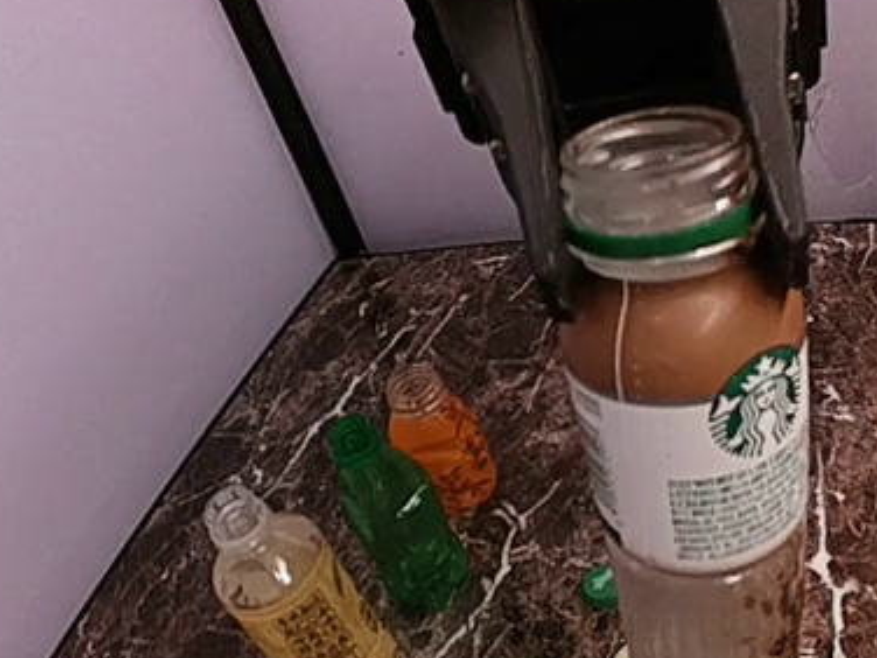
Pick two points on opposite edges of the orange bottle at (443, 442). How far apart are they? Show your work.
Physical size ≈ 11.6 cm
Edge pixels: (390, 378), (488, 496)
Size in the image = √((488 - 390)² + (496 - 378)²) = 153 px
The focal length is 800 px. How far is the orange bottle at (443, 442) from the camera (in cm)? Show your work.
Depth = focal length · physical size / size in the image = 800 · 11.6 / 153 = 60.7 cm
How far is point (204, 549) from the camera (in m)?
0.681
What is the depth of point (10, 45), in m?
0.614
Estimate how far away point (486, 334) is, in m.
0.775
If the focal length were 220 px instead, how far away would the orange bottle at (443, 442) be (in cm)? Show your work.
Depth = focal length · physical size / size in the image = 220 · 11.6 / 153 = 16.7 cm
